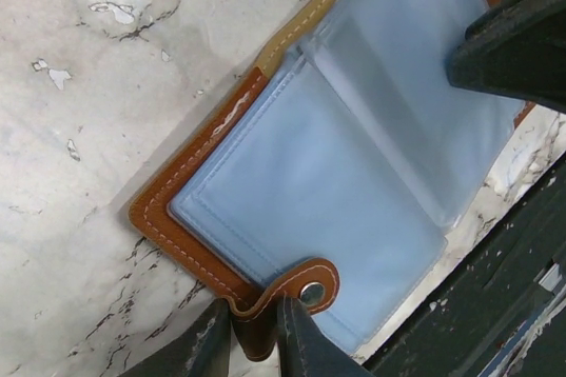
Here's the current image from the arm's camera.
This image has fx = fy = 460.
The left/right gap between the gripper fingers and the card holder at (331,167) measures 2.5 cm right.
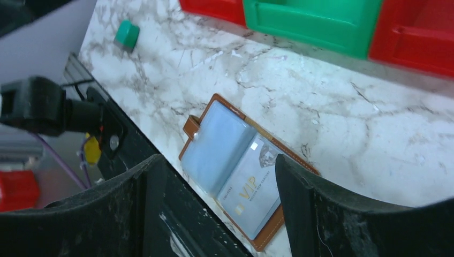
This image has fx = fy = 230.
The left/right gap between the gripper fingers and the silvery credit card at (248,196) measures 2.6 cm right.
